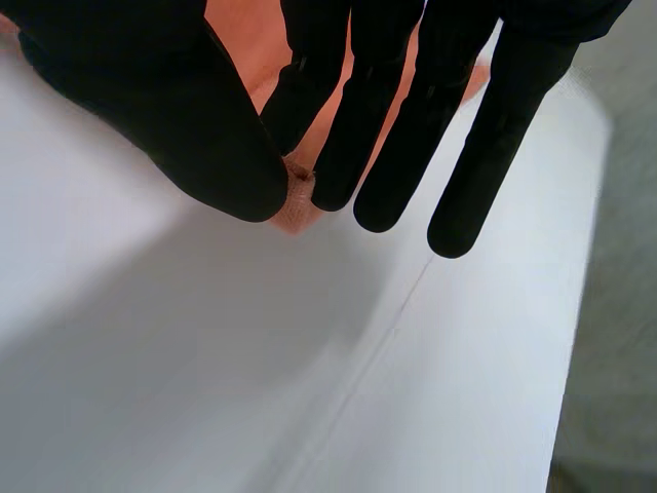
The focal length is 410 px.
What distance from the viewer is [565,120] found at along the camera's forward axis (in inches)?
19.30

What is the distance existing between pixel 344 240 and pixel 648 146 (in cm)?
59.2

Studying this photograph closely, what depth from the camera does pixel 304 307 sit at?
22.5 centimetres

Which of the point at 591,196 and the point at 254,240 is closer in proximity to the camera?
the point at 254,240

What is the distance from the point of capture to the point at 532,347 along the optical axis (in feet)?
1.020

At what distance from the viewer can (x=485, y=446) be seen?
262mm

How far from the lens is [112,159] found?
201 mm

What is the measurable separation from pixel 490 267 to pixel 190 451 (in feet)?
0.792

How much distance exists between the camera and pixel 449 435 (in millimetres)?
250

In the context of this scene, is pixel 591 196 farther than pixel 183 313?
Yes

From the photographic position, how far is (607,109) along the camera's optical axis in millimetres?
592

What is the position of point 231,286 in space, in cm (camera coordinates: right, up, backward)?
(-4.8, -2.2, -20.9)

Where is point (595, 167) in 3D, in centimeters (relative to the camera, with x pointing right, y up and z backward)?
(32.9, 9.1, -48.7)

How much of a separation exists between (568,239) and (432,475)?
0.261 m

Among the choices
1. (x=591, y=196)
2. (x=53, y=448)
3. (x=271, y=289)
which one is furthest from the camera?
(x=591, y=196)

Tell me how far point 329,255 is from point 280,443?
10.5cm

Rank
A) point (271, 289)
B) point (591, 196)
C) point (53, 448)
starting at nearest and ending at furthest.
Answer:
1. point (53, 448)
2. point (271, 289)
3. point (591, 196)

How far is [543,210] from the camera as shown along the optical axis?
0.381m

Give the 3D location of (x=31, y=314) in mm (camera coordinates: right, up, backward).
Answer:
(-123, -30, -167)

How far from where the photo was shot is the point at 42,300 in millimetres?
170

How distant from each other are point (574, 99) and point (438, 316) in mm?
433
